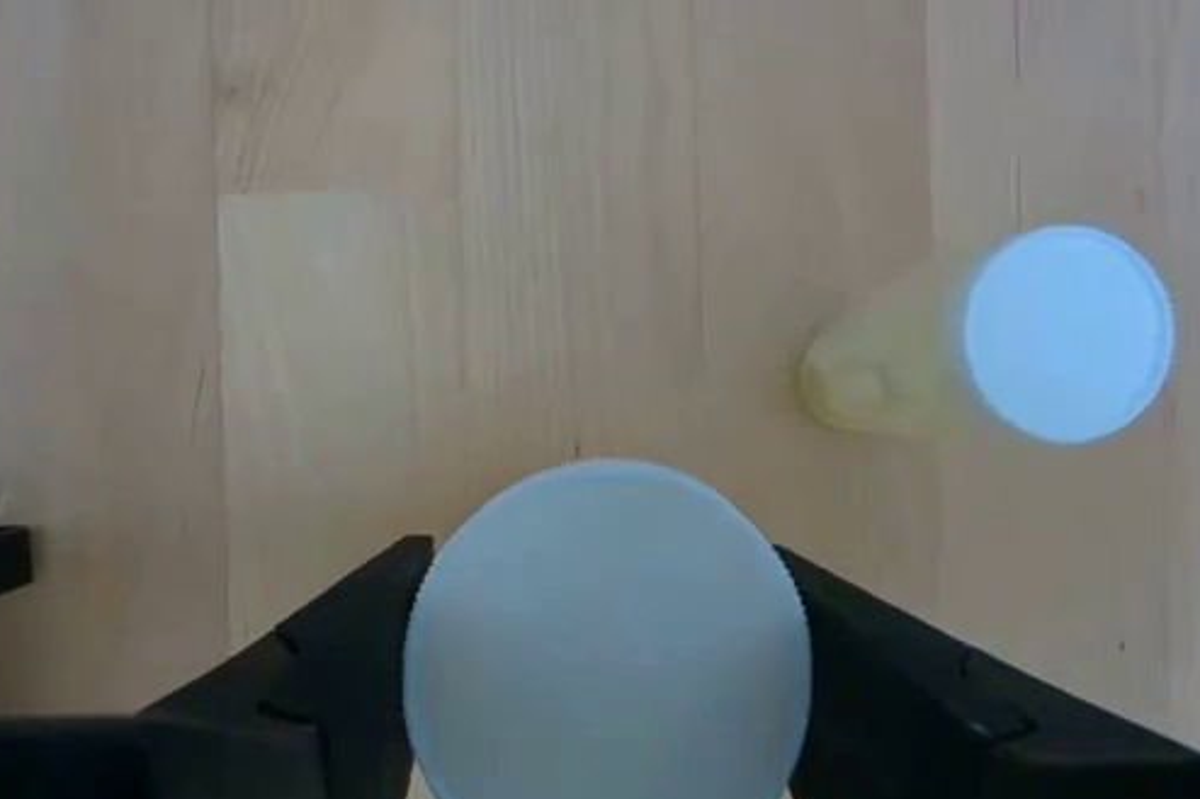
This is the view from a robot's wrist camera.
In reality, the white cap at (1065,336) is 2.5 cm wide.
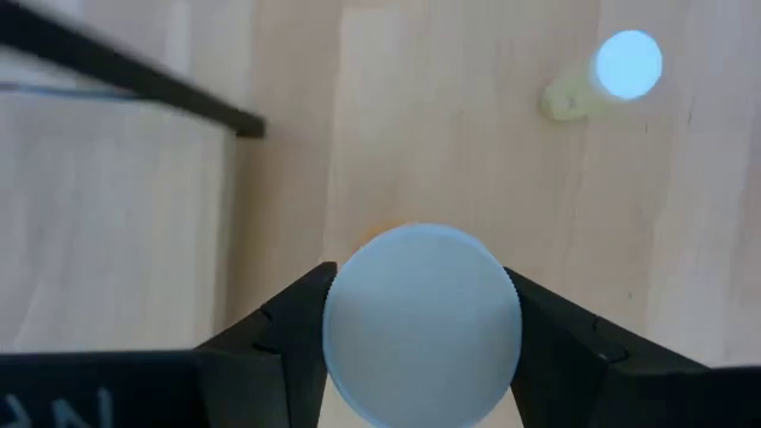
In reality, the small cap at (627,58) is 2.6 cm wide.
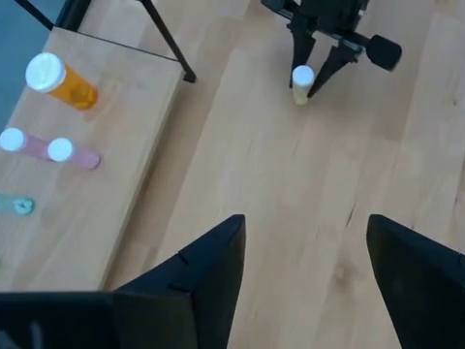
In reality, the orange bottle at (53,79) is 4.0 cm wide.
